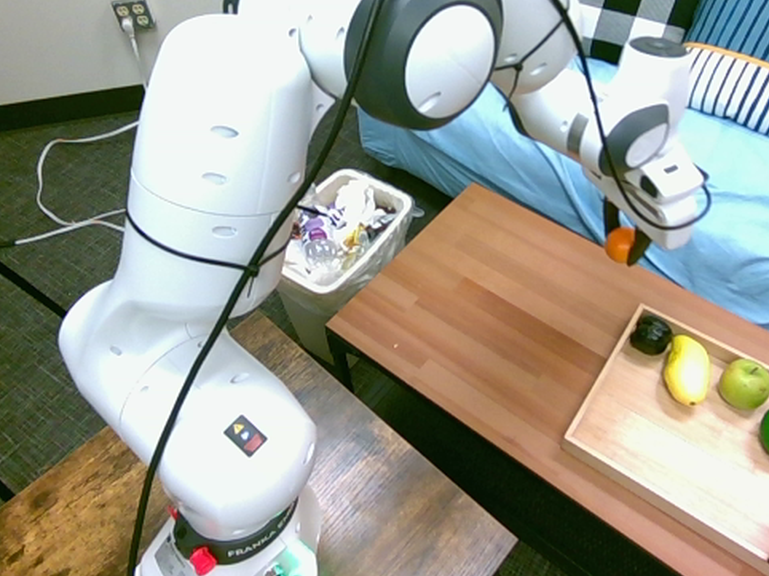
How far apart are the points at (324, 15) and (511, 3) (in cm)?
15.1
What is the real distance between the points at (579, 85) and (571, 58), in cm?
20.9
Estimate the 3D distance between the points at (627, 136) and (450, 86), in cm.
38.9
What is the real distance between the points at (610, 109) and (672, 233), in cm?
21.6
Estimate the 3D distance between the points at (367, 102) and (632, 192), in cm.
56.9
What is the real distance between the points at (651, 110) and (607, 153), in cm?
7.2
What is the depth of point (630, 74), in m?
0.734
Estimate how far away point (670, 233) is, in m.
0.831
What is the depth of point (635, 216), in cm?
88.2
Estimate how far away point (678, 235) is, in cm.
83.8
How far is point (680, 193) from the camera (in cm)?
81.5
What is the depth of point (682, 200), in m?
0.813
